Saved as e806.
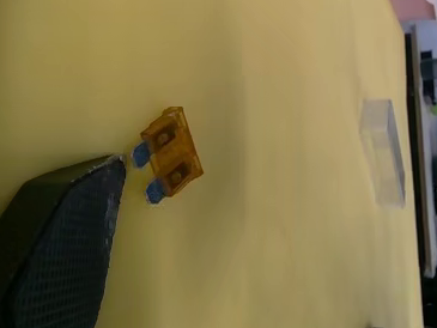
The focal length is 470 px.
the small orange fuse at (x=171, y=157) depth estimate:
113 millimetres
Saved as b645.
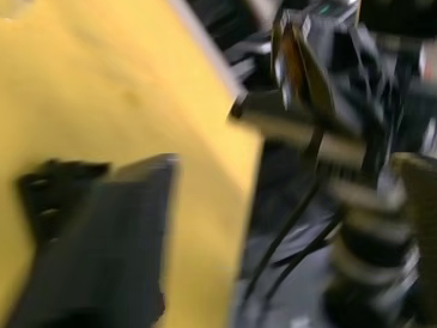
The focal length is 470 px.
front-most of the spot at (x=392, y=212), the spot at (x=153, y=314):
the spot at (x=153, y=314)
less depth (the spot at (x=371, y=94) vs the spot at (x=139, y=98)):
the spot at (x=371, y=94)
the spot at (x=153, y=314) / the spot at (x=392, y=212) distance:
222 millimetres
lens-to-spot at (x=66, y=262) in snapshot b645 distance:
65 millimetres
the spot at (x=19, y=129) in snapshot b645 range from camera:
252 millimetres
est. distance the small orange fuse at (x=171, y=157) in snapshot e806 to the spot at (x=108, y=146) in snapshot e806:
16 millimetres
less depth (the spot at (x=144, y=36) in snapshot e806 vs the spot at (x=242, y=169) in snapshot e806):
the spot at (x=144, y=36) in snapshot e806
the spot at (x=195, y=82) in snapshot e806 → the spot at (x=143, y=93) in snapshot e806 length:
25 millimetres
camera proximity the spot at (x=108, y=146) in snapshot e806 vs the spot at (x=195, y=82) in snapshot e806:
the spot at (x=108, y=146) in snapshot e806
